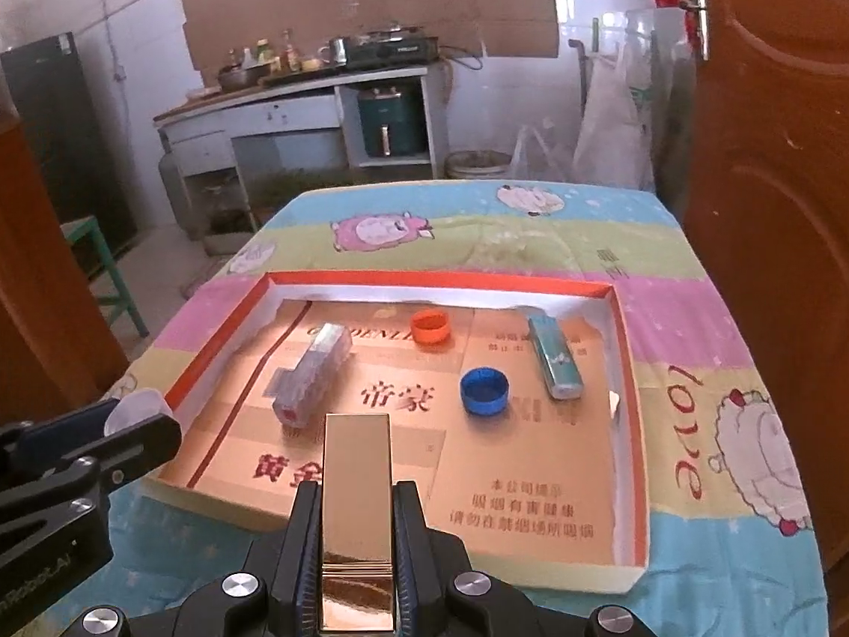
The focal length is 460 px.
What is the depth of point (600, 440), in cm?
24.5
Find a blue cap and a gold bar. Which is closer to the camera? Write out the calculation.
Blue cap: at (483, 387), depth ≈ 28.3 cm
Gold bar: at (358, 547), depth ≈ 10.1 cm
Comparison: 10.1 < 28.3
Closer: gold bar
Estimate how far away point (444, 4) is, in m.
1.473
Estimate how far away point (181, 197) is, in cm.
212.3
